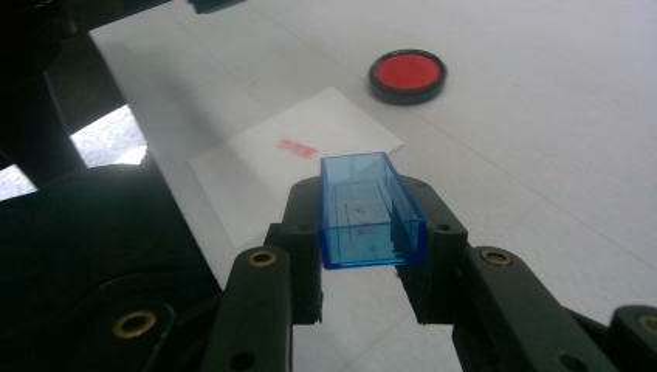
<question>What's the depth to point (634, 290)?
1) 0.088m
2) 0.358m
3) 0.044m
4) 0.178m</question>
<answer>4) 0.178m</answer>
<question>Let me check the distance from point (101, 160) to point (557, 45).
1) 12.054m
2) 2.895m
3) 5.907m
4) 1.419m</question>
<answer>4) 1.419m</answer>
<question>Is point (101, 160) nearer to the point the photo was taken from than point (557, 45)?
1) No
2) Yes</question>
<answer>1) No</answer>
